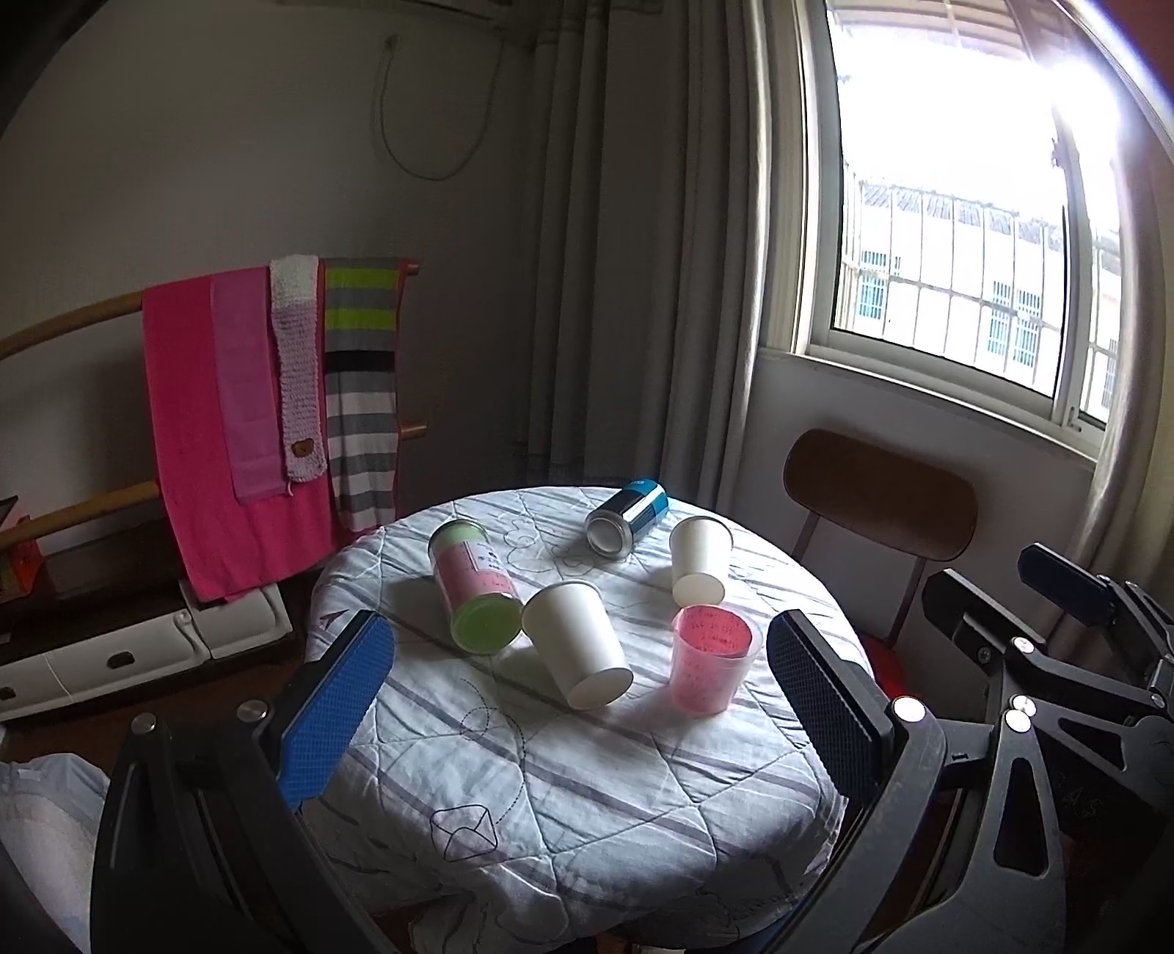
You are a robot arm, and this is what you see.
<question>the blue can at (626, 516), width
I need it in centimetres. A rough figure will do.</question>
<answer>About 6 centimetres, judging by the image.</answer>
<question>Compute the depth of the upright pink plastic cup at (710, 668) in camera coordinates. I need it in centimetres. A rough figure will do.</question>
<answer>Close to 29 centimetres.</answer>
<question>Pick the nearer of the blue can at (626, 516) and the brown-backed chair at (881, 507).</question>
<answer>The blue can is nearer.</answer>
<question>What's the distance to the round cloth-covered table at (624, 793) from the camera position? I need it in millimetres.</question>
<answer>Roughly 245 millimetres.</answer>
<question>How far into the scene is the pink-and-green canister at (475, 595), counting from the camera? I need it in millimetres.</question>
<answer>That's 345 millimetres.</answer>
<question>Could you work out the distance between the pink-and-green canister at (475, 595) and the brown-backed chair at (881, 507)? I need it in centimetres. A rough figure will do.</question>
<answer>Estimated: 81 centimetres.</answer>
